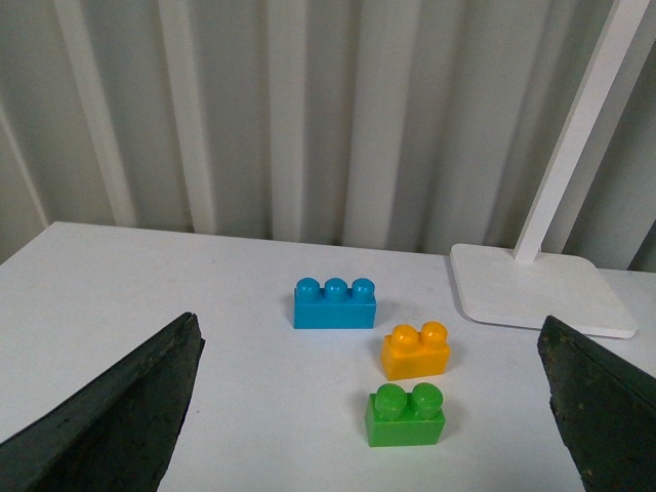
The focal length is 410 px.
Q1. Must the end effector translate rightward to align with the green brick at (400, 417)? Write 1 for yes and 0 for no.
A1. 1

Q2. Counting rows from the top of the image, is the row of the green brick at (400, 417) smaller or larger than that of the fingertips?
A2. larger

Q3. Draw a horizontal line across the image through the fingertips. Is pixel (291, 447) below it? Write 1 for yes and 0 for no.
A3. 1

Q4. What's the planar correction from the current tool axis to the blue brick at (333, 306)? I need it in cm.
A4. left by 0.3 centimetres, then down by 22.8 centimetres

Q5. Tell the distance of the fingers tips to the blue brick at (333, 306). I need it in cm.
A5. approximately 38.0 centimetres

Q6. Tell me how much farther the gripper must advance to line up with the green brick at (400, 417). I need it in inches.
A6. approximately 6.2 inches

